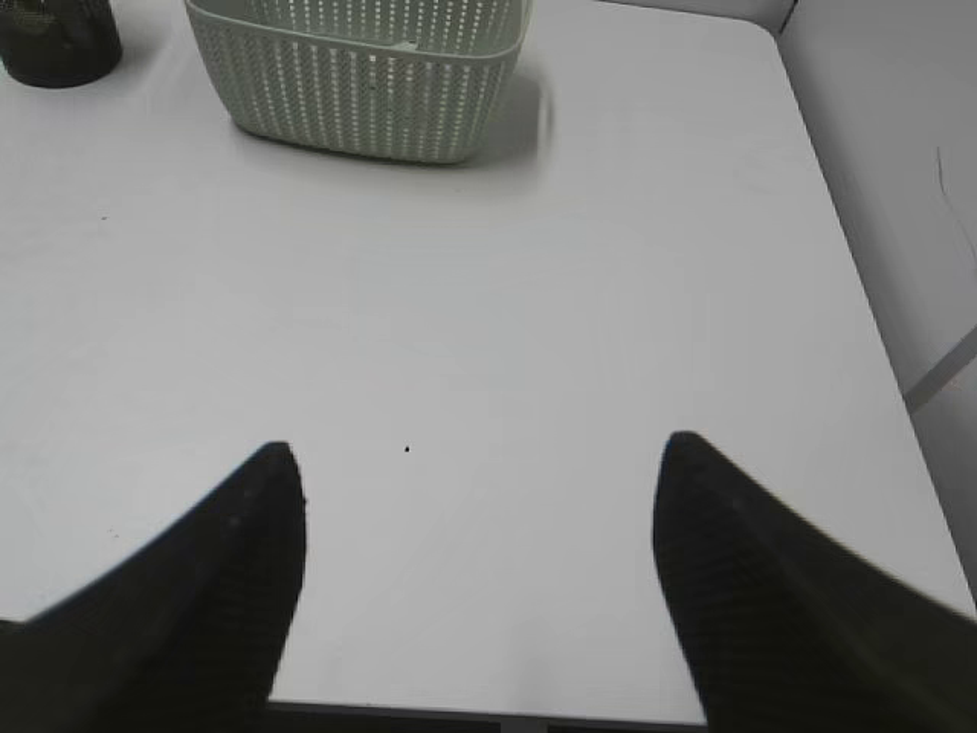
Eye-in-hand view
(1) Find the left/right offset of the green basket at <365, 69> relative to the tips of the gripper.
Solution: left 6.1 centimeters
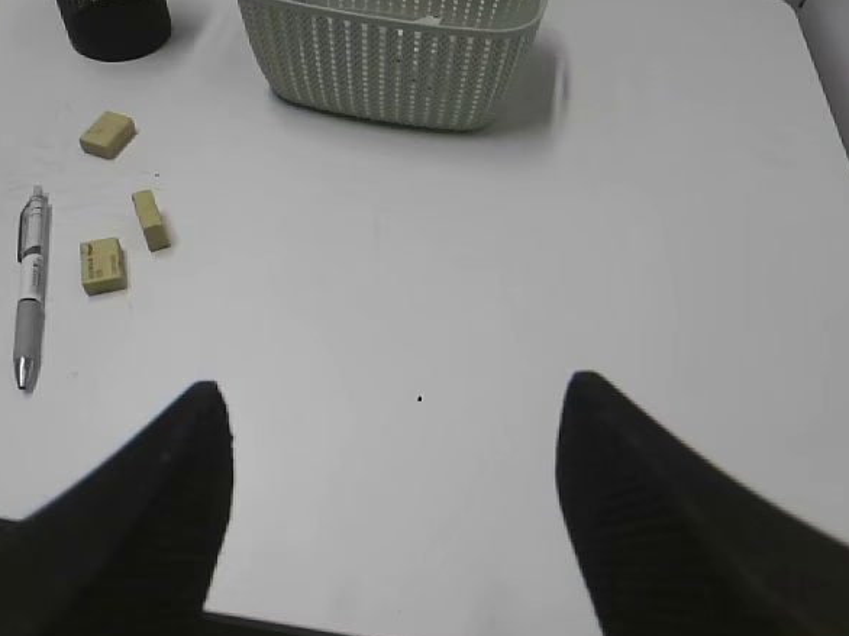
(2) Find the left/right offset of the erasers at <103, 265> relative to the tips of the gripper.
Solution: left 16.3 centimeters
